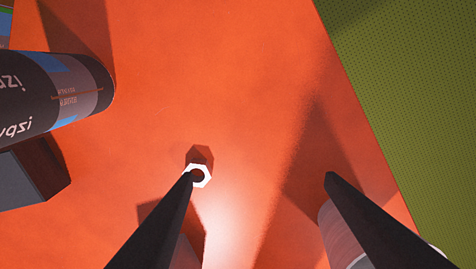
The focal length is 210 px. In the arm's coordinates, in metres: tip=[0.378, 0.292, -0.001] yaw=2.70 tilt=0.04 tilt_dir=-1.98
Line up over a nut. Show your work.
Nut: pixel (202, 166)
Where the gripper would land: (248, 129)
Offset right in the image ~ -0.046 m
Offset up in the image ~ -0.034 m
Image right, in the arm's axes = (cos(yaw), sin(yaw)) = (cos(2.70), sin(2.70)) = (-0.904, 0.427)
Image up, in the arm's axes = (-sin(yaw), cos(yaw)) = (-0.427, -0.904)
Move = offset right * image right + offset up * image up = -0.046 * (-0.904, 0.427) + (-0.034) * (-0.427, -0.904) = (0.056, 0.011) m
Goal = tip + move = (0.378, 0.292) + (0.056, 0.011) = (0.434, 0.303) m
Distance to move = sqrt(0.056**2 + 0.011**2) = 0.057 m
Lined up to begin with (within 0.02 m)? 0.057 >= 0.02, so no
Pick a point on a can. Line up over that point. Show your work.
Can: pixel (49, 92)
Where the gripper would land: (248, 129)
Offset right in the image ~ -0.123 m
Offset up in the image ~ 0.046 m
Image right, in the arm's axes = (cos(yaw), sin(yaw)) = (cos(2.70), sin(2.70)) = (-0.904, 0.427)
Image up, in the arm's axes = (-sin(yaw), cos(yaw)) = (-0.427, -0.904)
Move = offset right * image right + offset up * image up = -0.123 * (-0.904, 0.427) + 0.046 * (-0.427, -0.904) = (0.092, -0.094) m
Goal = tip + move = (0.378, 0.292) + (0.092, -0.094) = (0.470, 0.198) m
Distance to move = sqrt(0.092**2 + (-0.094)**2) = 0.132 m
Lined up to begin with (within 0.02 m)? 0.132 >= 0.02, so no
